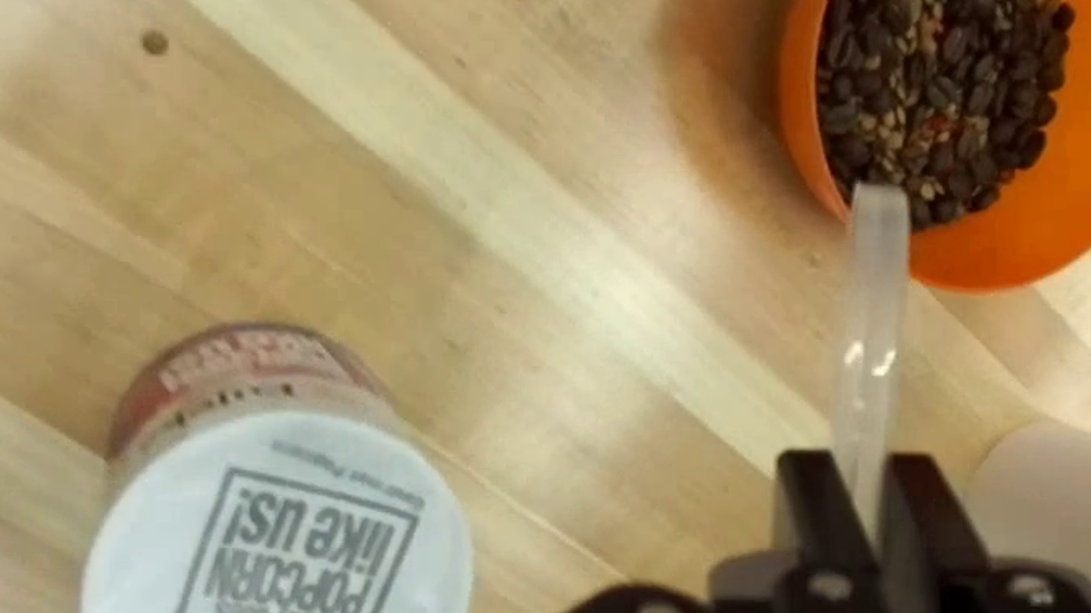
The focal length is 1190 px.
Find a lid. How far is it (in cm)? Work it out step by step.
Location: (278, 561)
Edges: (83, 584), (472, 584)
Apparent size = 472 - 83 = 389 px
Real size ≈ 7.5 cm
Distance = focal length × real size / apparent size = 1190 × 7.5 / 389 = 22.9 cm
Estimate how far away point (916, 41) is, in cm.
33.8
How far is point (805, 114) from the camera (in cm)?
30.4
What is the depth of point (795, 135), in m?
0.322
